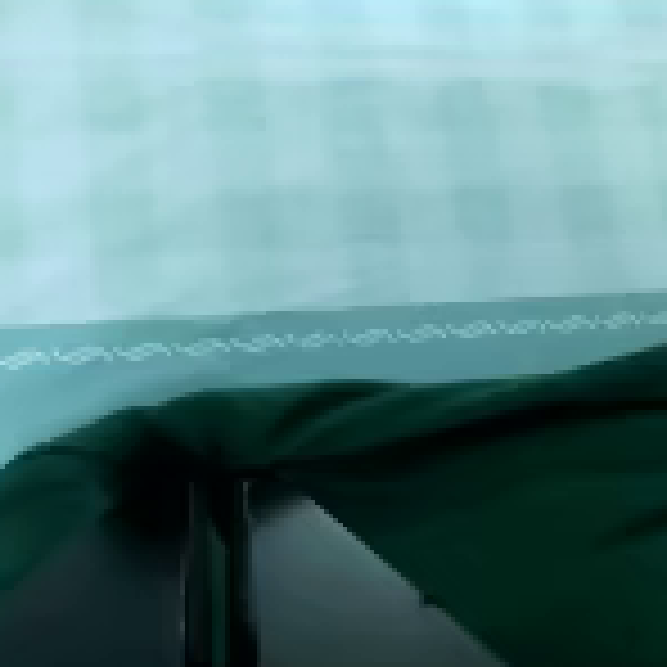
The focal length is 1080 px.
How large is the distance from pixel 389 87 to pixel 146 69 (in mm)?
157

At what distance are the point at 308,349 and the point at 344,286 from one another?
0.047 metres

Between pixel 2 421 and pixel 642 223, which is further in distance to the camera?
pixel 642 223

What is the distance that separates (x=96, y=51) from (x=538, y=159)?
0.957ft

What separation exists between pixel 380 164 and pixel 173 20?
6.20 inches

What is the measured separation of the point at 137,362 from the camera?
1.956 feet

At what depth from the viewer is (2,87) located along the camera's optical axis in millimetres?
618

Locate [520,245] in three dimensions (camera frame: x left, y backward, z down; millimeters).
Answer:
(-118, -698, -56)

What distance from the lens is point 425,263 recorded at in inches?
26.50

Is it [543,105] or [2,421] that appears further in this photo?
[543,105]

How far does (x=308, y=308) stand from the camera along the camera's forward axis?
64.0 centimetres

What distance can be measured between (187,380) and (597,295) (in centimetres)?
27.4

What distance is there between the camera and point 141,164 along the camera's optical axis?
0.632m

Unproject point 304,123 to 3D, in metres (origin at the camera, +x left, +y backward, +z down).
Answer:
(0.018, -0.674, -0.131)

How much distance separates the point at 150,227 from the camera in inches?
24.48

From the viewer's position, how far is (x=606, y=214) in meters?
0.725

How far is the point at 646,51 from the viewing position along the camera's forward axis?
770mm

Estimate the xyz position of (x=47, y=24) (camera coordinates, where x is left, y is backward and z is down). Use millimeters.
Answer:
(172, -640, -187)

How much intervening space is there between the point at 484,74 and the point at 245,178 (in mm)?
187

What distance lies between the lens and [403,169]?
0.687 meters
